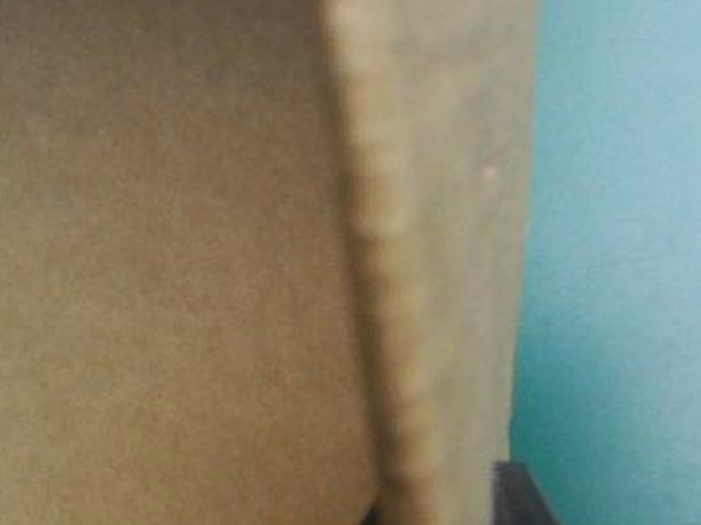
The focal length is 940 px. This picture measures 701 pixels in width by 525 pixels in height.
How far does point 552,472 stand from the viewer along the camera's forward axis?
0.931ft

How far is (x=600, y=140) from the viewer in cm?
30.9

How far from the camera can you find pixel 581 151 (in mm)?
310

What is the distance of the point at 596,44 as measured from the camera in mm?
320

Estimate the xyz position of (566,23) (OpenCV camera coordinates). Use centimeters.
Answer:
(7.5, -8.3, 32.6)

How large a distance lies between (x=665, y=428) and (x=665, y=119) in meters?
0.102

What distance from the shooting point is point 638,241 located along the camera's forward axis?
0.296 meters

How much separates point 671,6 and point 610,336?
0.117 meters

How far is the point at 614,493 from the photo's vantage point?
277 mm

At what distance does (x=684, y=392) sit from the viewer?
0.279 meters

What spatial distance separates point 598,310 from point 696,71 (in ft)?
0.288

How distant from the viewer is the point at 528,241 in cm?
30.7

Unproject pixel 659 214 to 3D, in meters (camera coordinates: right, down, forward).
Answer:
(0.099, -0.015, 0.296)

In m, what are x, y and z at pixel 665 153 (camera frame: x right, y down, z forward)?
(0.103, -0.036, 0.302)

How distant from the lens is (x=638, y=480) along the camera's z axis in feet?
0.905

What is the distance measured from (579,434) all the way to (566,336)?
31 millimetres
